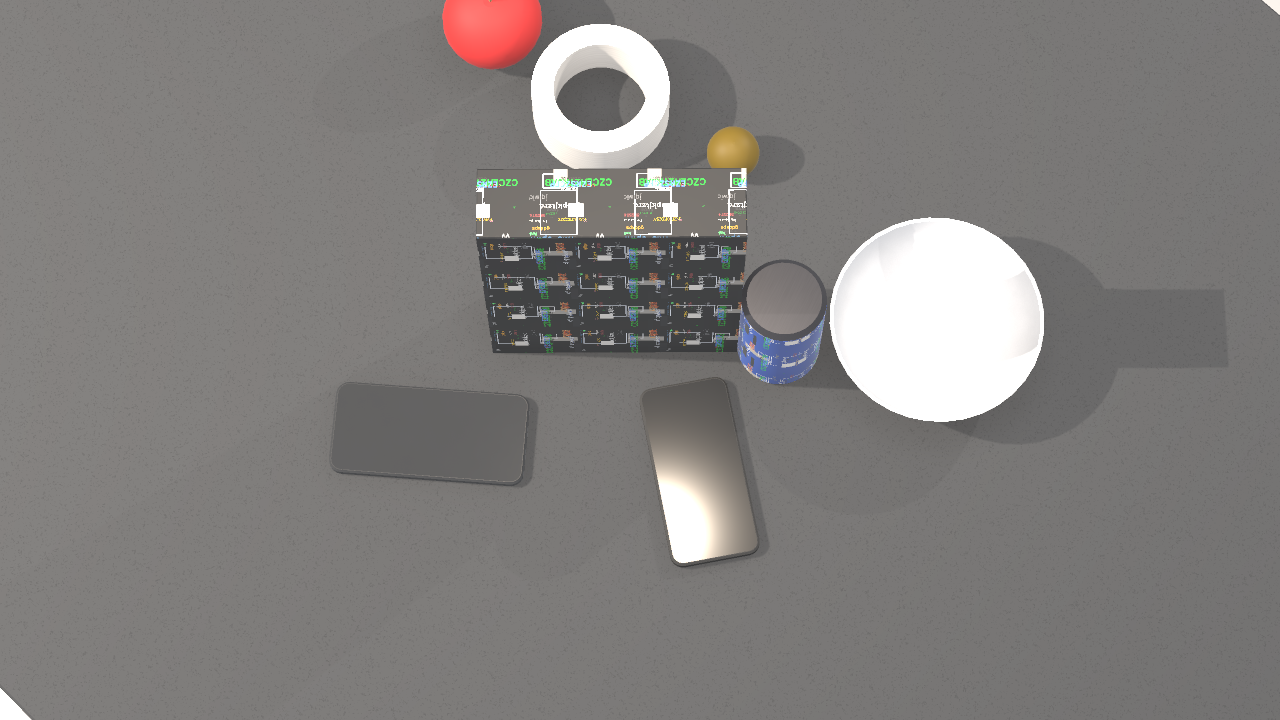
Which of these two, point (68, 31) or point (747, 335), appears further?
point (68, 31)

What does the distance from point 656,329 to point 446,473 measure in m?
0.20

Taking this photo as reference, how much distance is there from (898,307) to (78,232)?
0.67 metres

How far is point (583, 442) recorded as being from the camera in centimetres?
254.9

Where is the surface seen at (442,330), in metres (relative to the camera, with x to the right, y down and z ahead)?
(-0.159, -0.024, 2.577)

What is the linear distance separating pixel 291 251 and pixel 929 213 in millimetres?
519

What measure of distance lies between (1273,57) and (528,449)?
0.70 metres

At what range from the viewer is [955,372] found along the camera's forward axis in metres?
2.56

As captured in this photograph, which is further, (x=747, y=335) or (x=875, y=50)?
(x=875, y=50)

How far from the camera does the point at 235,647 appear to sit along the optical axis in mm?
2499

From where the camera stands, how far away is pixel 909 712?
2.48 metres

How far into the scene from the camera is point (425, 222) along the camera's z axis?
260.5cm

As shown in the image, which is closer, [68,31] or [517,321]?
[517,321]

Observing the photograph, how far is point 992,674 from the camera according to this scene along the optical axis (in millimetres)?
2492

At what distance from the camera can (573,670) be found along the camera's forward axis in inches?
98.16

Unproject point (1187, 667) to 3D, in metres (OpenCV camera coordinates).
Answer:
(0.426, 0.239, 2.493)

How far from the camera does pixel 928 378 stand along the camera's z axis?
8.399ft
